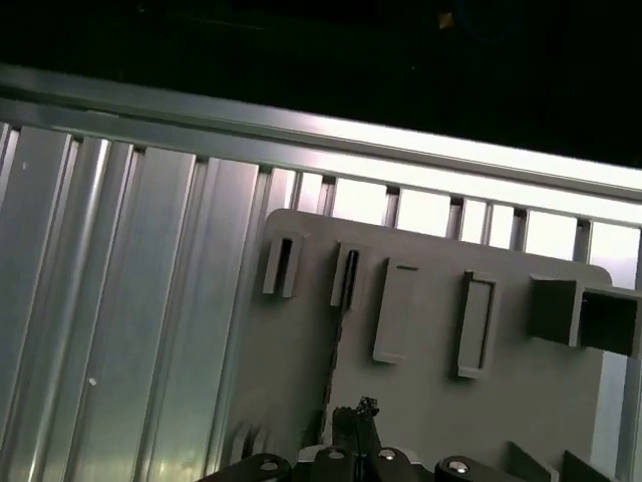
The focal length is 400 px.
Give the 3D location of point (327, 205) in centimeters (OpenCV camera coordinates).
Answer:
(0.5, -2.5, 24.4)

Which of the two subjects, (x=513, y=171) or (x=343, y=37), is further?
(x=343, y=37)

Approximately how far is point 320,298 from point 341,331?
0.027m

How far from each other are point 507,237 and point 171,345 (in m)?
0.214

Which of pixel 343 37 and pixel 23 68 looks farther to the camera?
pixel 343 37

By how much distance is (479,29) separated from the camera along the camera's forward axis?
1.049 m

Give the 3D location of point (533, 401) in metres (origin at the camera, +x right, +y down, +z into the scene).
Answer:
(0.125, 0.090, 0.230)

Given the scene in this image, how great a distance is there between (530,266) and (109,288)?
0.828ft

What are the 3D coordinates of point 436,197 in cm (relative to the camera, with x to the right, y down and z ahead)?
(7.2, -3.0, 24.5)

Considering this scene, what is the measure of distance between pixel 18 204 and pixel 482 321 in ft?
0.928

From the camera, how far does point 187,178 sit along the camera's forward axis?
0.794 ft

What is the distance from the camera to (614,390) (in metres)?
0.238

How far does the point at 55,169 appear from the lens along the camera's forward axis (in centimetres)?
24.0

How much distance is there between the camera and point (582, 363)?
23.2 cm

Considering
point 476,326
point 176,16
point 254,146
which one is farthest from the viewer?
point 176,16

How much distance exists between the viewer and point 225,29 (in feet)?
3.307

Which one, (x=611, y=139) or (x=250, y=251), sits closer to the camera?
(x=250, y=251)

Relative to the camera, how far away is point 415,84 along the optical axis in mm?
1027

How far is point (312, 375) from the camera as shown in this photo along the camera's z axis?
0.758ft

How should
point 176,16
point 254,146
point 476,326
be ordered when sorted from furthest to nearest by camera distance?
point 176,16, point 254,146, point 476,326

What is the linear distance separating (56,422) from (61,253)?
0.328 feet

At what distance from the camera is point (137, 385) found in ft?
0.770

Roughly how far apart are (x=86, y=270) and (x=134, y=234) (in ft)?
0.118
